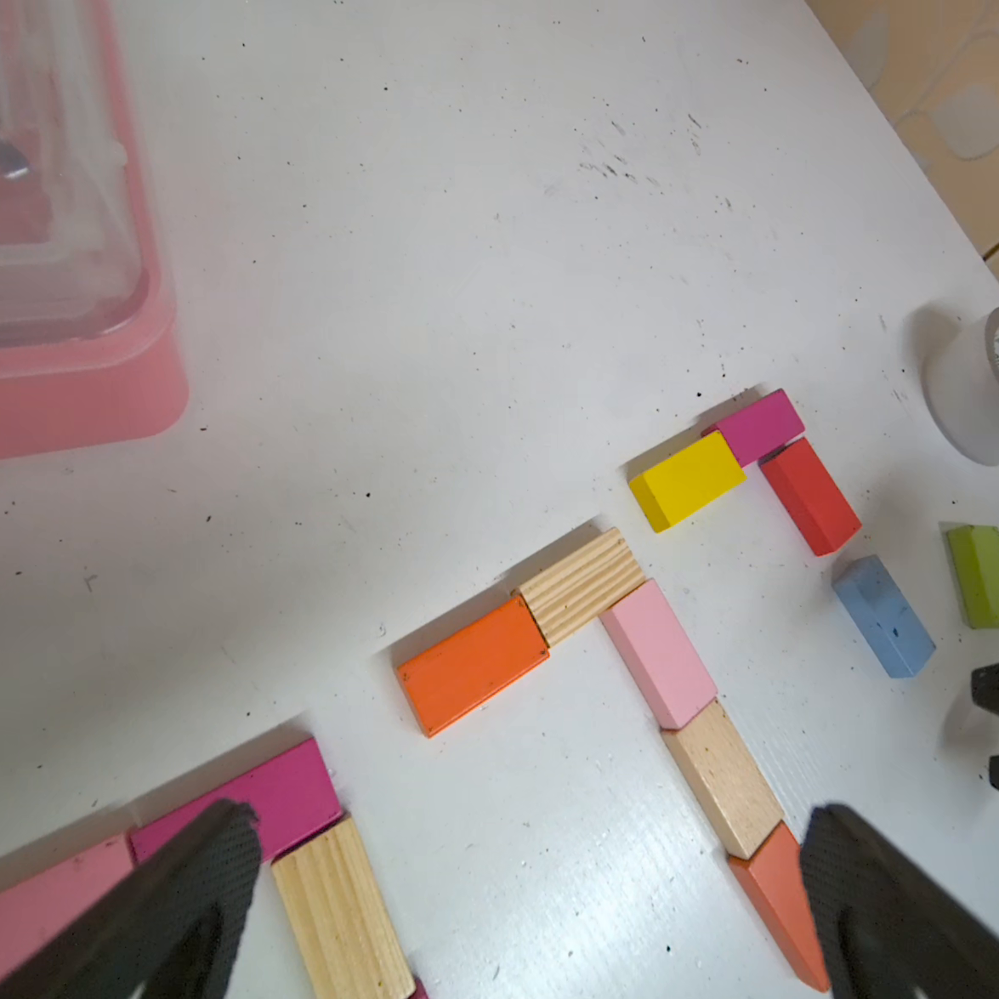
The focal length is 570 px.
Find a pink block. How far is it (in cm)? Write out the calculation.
Position in the image: (647, 632)
Endpoints: (631, 673), (690, 640)
Span in pixels = √((690 - 631)² + (673 - 640)²) = 68 px
Real span ≈ 3.2 cm
Distance = focal length × real span / span in pixels = 570 × 3.2 / 68 = 26.8 cm
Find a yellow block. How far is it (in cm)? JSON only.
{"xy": [698, 473], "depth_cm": 30.3}
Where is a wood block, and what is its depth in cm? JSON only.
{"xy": [358, 968], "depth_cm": 19.3}
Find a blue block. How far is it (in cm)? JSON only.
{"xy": [873, 600], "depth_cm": 32.2}
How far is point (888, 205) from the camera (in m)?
0.463
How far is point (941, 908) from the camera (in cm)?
7.0
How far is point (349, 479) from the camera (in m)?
0.255
